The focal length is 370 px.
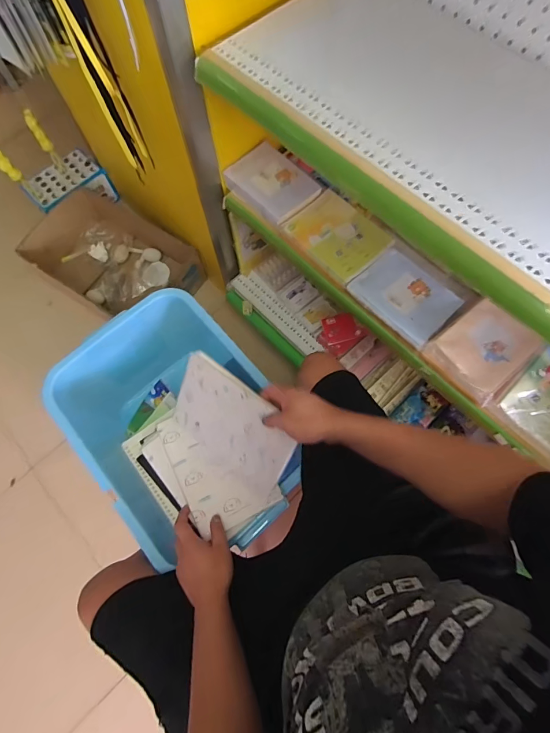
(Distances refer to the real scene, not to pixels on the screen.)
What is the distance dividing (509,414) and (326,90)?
0.745 m

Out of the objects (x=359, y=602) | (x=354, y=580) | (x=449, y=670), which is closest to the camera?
(x=449, y=670)

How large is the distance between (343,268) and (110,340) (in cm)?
47.8

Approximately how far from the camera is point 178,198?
38.62 inches

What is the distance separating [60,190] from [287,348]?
3.181 ft

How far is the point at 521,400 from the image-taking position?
0.629 m

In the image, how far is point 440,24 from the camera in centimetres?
61.3

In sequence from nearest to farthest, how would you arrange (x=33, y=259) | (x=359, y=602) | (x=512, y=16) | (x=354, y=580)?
(x=359, y=602), (x=354, y=580), (x=512, y=16), (x=33, y=259)

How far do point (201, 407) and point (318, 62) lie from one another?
73.9 centimetres

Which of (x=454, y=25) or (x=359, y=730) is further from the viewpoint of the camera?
(x=454, y=25)

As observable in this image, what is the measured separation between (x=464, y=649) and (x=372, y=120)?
899 mm

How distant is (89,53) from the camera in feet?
2.010

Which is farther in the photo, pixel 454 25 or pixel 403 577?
pixel 454 25

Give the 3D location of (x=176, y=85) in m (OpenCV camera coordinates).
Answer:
(-0.157, -0.448, 0.596)

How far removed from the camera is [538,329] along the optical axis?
0.429m

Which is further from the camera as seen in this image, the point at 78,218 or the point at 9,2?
the point at 78,218

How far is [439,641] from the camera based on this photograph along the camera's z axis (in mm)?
261

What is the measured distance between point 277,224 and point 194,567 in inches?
24.76

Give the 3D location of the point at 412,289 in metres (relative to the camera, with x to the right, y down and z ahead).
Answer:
(0.261, -0.146, 0.708)

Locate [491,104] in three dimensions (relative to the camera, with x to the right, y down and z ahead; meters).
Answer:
(0.354, -0.428, 0.612)

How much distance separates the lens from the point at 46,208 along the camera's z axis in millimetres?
1253

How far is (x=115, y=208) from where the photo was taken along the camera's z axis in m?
1.264

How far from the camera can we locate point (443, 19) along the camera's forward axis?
606mm
